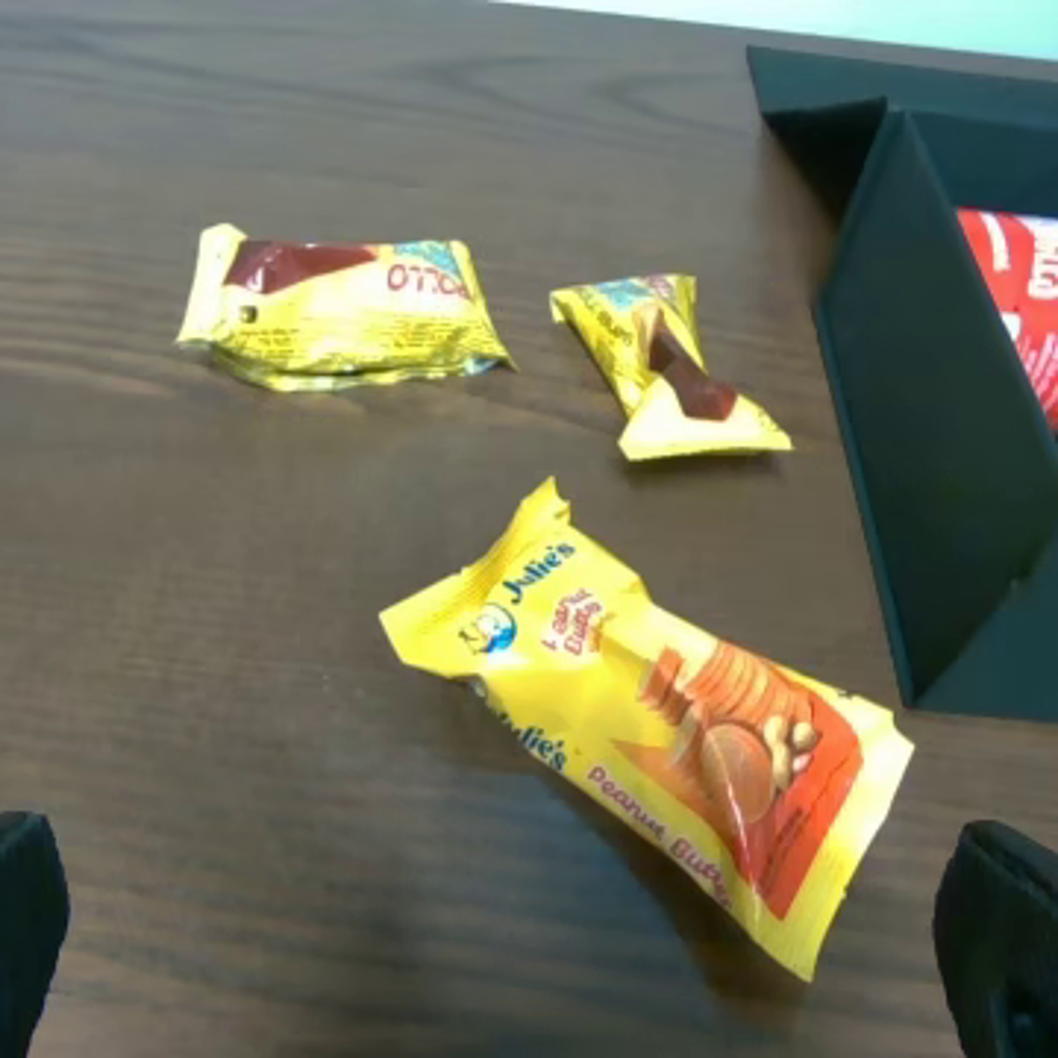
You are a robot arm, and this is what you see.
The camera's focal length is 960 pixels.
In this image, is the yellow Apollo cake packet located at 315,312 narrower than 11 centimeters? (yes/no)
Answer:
Yes.
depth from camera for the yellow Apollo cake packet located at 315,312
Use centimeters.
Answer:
Roughly 29.9 centimeters from the viewpoint.
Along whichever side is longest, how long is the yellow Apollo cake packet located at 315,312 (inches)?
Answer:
Somewhere around 3.7 inches.
